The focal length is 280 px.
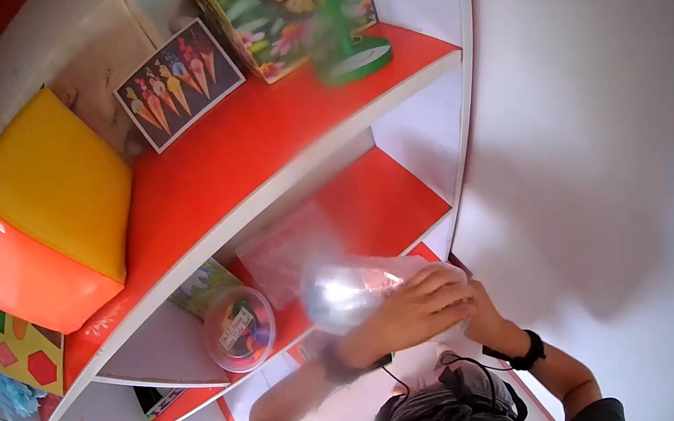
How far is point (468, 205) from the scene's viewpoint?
0.580 m

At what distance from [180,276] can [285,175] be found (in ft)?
0.427

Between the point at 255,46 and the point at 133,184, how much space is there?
0.238m

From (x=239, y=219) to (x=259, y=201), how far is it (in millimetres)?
23

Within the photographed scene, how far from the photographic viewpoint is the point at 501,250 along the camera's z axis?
54.2 centimetres

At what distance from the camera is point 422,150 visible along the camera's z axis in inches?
19.03

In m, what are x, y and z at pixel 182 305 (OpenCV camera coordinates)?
(-0.349, 0.207, 0.528)

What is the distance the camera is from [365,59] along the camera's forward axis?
0.245 m

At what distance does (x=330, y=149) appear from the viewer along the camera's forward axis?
23.6 centimetres

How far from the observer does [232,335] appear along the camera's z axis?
0.470 metres

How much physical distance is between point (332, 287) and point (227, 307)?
33.0cm

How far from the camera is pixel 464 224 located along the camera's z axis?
65.5cm

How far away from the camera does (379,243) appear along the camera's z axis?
0.555 meters

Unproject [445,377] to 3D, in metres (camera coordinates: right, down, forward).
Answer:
(0.208, 0.315, 0.429)

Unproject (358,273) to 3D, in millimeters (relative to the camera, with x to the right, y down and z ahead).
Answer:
(26, 74, 320)

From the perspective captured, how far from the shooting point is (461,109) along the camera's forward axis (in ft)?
1.045
